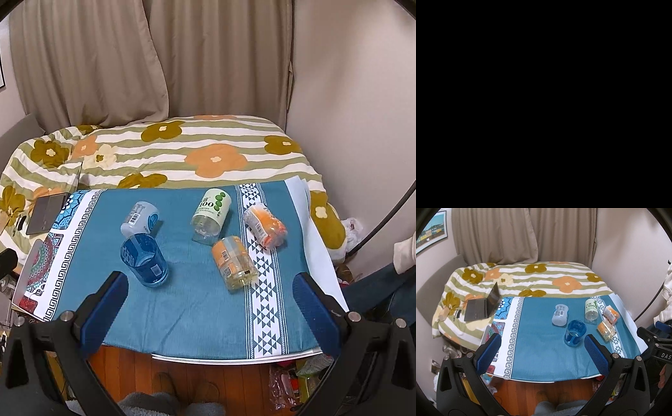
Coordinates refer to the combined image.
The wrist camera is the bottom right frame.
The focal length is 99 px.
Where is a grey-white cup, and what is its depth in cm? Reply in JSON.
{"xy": [560, 315], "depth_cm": 37.2}
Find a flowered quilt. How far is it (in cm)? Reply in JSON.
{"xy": [528, 276], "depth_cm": 104.0}
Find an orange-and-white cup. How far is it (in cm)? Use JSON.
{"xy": [611, 314], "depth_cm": 38.4}
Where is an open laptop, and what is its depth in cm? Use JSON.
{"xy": [483, 306], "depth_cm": 75.0}
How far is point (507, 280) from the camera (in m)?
1.01
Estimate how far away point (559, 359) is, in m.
0.31
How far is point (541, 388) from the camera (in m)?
0.73
